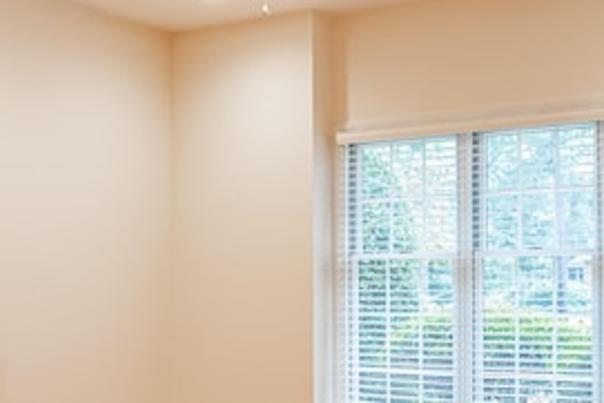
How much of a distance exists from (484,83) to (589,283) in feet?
3.99

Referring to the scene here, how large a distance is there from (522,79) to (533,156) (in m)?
0.41

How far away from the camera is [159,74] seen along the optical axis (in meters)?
5.68

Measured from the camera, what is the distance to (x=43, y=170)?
4.91 meters

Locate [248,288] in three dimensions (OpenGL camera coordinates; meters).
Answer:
(-0.31, -0.52, -5.29)

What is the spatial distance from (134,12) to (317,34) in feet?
3.49

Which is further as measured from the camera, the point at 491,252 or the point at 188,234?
the point at 188,234

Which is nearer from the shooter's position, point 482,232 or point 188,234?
point 482,232

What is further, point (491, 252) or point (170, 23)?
point (170, 23)

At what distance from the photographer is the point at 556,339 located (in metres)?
4.44

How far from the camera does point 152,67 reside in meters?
5.64

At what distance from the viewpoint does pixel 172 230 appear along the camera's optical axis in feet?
18.6

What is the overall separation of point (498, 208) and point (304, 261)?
1149 millimetres

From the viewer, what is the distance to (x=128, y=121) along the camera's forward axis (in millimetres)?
5442

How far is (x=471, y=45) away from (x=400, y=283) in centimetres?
137

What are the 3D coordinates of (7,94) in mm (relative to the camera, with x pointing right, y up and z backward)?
(-1503, 539, -4768)

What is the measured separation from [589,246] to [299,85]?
1899mm

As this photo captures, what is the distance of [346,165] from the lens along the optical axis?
5220mm

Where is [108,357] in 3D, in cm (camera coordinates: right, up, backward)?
(-112, -91, -517)

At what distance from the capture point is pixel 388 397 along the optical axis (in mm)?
4953

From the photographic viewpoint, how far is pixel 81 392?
16.3 ft
